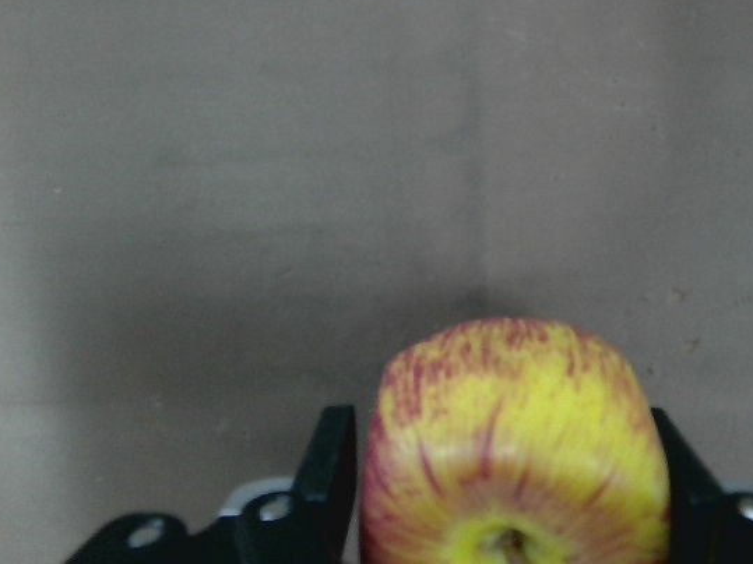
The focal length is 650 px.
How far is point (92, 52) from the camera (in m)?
0.15
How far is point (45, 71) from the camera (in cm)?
15.4
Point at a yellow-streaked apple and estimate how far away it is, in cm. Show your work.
Position in the image: (516, 453)
Edges: (368, 441), (658, 441)
Size in the image = 658 - 368 = 290 px
True size ≈ 5.4 cm
Distance = focal length × true size / size in the image = 650 × 5.4 / 290 = 12.1 cm
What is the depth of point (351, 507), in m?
0.12
